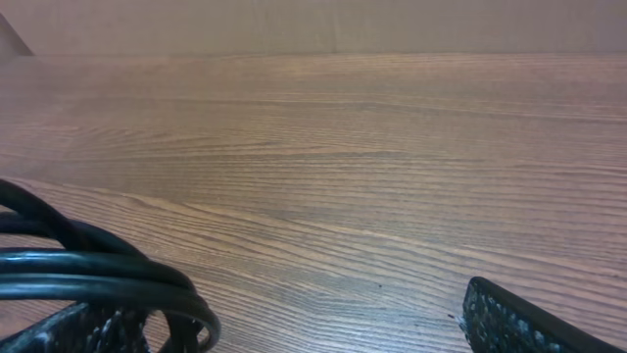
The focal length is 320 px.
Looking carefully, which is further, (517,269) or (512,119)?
(512,119)

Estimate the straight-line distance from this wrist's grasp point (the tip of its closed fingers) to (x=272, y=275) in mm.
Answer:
229

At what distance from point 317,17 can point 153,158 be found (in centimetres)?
37.0

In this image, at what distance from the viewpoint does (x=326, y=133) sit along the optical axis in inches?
17.59

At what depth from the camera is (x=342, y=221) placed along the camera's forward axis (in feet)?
1.125

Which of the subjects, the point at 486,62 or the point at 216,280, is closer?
the point at 216,280

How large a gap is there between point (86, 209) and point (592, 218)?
1.885ft

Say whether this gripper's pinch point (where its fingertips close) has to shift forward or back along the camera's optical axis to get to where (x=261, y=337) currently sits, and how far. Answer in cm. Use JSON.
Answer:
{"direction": "forward", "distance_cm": 17.9}

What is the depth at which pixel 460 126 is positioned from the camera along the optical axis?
417 millimetres

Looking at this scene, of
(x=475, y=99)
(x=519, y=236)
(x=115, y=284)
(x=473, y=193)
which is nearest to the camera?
(x=115, y=284)

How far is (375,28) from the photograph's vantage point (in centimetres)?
55.7

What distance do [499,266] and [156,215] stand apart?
14.77 inches

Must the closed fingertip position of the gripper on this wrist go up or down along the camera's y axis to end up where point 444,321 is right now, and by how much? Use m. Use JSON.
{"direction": "down", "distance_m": 0.086}

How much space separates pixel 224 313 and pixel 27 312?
0.697ft

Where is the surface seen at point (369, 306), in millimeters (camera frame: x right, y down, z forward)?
(52, 115, 278)

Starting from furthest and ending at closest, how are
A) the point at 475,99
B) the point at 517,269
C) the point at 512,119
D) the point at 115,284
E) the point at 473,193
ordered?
the point at 475,99
the point at 512,119
the point at 473,193
the point at 517,269
the point at 115,284

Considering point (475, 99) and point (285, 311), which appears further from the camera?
point (475, 99)

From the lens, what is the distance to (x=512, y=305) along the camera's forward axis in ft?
0.240

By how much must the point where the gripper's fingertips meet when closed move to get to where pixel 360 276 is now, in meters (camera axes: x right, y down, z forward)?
(0.046, 0.060, 0.204)

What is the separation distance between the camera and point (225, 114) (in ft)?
1.694

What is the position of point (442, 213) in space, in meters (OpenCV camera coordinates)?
(0.138, 0.040, 0.332)

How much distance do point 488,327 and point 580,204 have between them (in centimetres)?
32.3

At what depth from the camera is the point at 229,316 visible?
29.0 centimetres

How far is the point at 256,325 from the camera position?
11.08 inches

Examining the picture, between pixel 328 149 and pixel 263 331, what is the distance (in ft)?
0.770

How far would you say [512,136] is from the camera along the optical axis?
1.284 ft

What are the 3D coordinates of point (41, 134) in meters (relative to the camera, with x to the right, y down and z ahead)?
(-0.476, -0.071, 0.557)
